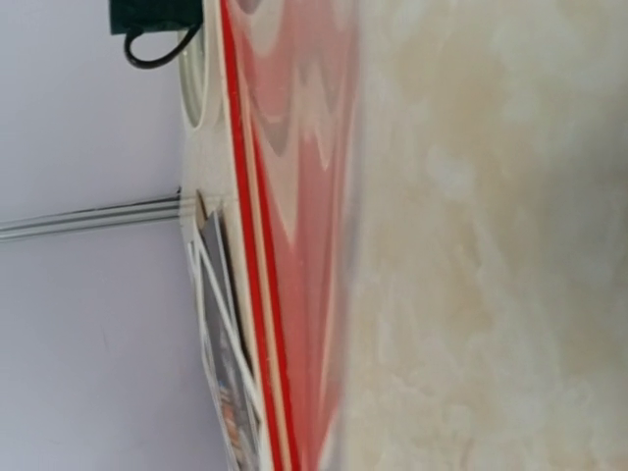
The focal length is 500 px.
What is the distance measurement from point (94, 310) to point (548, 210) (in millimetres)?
921

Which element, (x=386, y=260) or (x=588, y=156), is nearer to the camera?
(x=588, y=156)

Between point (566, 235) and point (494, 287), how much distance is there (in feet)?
0.109

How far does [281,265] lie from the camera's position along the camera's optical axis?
0.343 m

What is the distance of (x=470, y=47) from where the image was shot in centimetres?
13.4

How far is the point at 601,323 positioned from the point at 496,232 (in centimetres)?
4.1

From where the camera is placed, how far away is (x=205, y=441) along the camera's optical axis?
84.6 cm

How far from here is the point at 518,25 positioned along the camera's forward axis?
115 mm

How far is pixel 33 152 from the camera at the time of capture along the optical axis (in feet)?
2.362

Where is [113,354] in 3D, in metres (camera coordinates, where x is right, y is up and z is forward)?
(-0.360, -0.218, 0.872)

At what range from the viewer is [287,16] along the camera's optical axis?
0.265 meters

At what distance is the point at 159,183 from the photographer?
2.977 ft

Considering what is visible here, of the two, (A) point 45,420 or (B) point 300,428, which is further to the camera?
(A) point 45,420

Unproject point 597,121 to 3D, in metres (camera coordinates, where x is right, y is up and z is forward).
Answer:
(0.063, 0.025, 0.099)

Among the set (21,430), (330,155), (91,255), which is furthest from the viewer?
(91,255)

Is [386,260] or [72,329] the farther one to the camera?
[72,329]

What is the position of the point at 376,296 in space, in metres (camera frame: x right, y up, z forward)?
(0.029, -0.026, 0.213)

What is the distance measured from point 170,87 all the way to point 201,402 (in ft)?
1.800

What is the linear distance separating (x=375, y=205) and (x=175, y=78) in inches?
21.30

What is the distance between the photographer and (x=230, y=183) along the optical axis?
46.5 cm

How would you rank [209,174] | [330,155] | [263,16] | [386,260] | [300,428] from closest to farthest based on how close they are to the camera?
[386,260] → [330,155] → [263,16] → [300,428] → [209,174]

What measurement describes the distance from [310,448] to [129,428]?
612 mm

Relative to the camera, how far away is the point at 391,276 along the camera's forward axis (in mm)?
198
